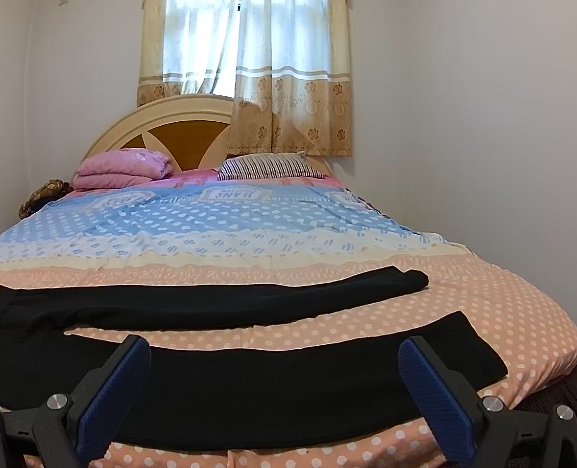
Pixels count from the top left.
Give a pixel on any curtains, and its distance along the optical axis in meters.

(x=251, y=36), 1.71 m

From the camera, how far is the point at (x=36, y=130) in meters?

1.69 m.

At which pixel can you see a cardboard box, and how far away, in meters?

Not in this picture.

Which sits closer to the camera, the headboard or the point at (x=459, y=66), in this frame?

The point at (x=459, y=66).

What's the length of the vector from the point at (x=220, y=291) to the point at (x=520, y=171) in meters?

1.34 m.

